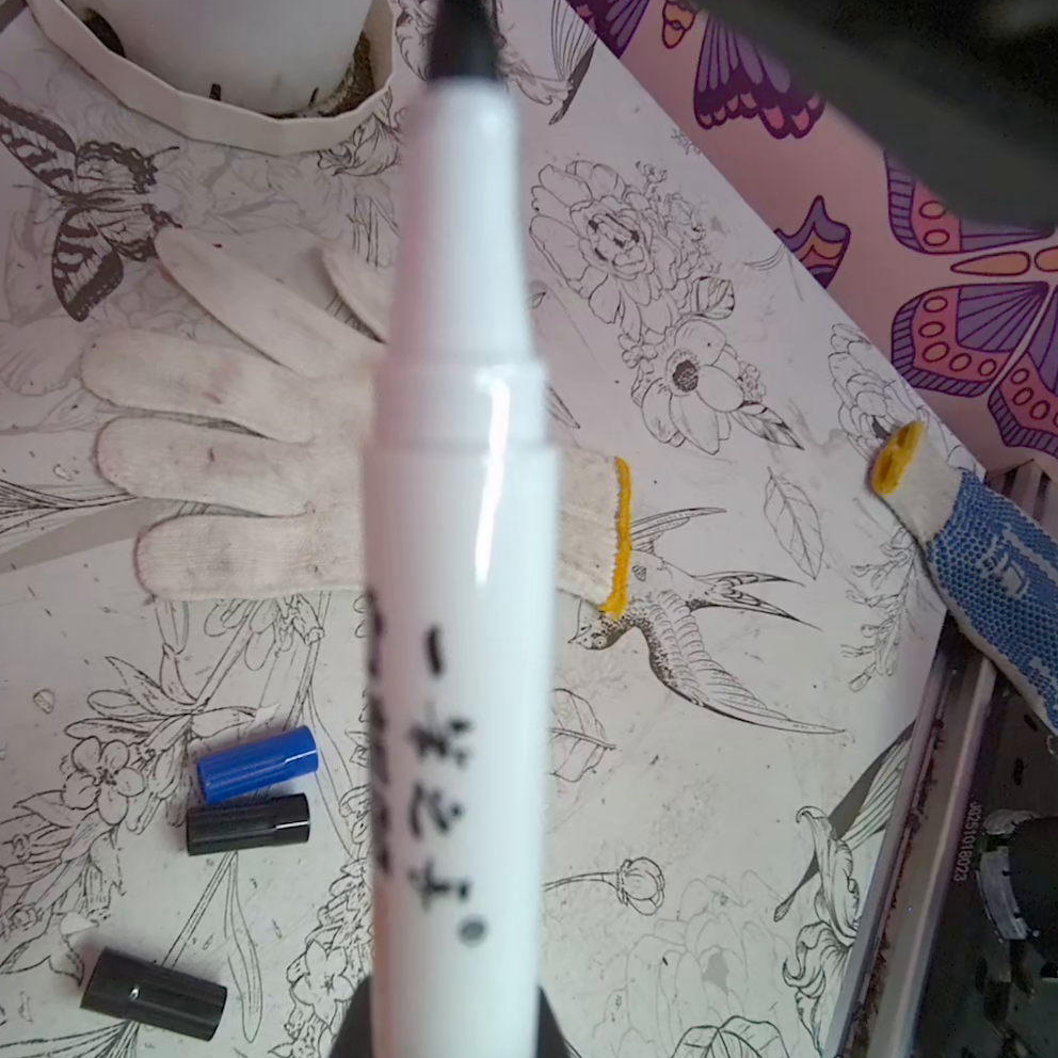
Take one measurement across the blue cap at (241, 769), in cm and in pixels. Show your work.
Physical size ≈ 3.5 cm
Edges: (196, 783), (315, 747)
Size in pixels = sqrt((315 - 196)^2 + (783 - 747)^2) = 124 px
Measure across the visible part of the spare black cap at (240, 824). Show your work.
Physical size ≈ 3.4 cm
Edges: (185, 831), (309, 816)
Size in pixels = sqrt((309 - 185)^2 + (831 - 816)^2) = 125 px
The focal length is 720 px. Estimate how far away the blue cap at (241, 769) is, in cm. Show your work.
Distance from the camera = focal length * physical size / size in pixels = 720 * 3.5 / 124 = 20.3 cm
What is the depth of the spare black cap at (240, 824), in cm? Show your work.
Distance from the camera = focal length * physical size / size in pixels = 720 * 3.4 / 125 = 19.6 cm
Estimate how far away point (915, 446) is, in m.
0.430
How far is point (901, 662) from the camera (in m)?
0.376
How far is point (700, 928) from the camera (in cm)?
27.1
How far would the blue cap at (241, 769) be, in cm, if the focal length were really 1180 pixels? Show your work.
Distance from the camera = focal length * physical size / size in pixels = 1180 * 3.5 / 124 = 33.3 cm
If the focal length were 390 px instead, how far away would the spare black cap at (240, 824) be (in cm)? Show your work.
Distance from the camera = focal length * physical size / size in pixels = 390 * 3.4 / 125 = 10.6 cm
